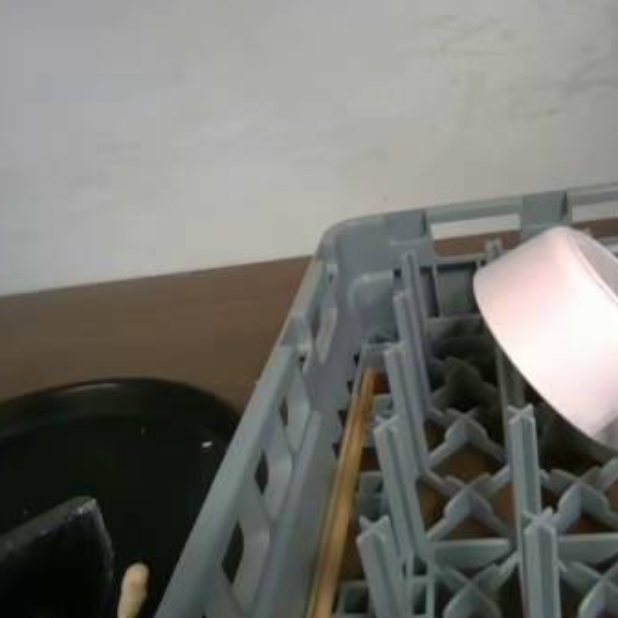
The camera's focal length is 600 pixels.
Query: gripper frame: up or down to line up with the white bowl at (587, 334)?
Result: down
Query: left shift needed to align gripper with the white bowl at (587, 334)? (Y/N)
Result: N
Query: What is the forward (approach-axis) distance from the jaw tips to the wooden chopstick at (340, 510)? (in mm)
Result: ~152mm
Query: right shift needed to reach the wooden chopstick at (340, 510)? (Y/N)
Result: N
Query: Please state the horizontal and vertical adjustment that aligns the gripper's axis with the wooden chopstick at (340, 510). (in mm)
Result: left by 23mm, down by 137mm
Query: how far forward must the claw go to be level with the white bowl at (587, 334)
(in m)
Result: ~0.158m
